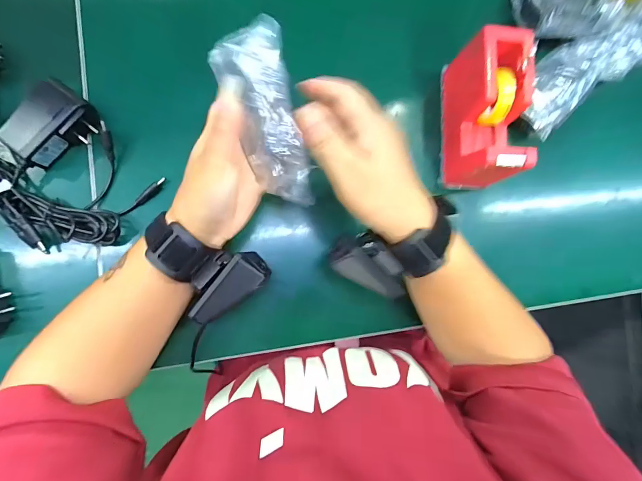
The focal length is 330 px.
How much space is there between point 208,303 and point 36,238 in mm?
167

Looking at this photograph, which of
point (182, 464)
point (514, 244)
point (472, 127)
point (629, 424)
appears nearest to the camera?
point (182, 464)

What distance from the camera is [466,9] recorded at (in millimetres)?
370

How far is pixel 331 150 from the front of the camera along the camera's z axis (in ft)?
0.717

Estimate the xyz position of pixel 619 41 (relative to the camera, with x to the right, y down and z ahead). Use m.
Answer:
(0.333, -0.222, 0.373)

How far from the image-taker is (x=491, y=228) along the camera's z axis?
88.5 cm

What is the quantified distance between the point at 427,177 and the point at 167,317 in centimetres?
29.0

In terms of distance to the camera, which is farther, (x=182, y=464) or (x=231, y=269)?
(x=231, y=269)

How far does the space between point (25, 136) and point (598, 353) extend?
32.30 inches

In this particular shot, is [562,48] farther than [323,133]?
Yes

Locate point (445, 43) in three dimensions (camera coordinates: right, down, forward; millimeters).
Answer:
(139, -221, 374)

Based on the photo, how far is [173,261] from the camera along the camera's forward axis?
0.243m

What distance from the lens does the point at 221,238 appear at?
266mm

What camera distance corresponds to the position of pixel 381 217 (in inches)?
8.97

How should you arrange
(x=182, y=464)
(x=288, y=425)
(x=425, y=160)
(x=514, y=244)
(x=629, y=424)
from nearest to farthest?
(x=182, y=464) < (x=288, y=425) < (x=425, y=160) < (x=629, y=424) < (x=514, y=244)

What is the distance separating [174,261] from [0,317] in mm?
176

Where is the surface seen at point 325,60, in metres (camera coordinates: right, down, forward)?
(0.005, -0.204, 0.377)

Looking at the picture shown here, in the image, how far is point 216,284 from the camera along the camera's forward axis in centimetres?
26.1

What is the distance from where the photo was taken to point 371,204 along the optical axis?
0.742 feet

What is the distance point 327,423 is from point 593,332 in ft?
1.870

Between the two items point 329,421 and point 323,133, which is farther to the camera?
point 329,421

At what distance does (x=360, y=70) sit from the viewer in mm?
377

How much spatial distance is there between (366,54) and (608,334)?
1.900 ft
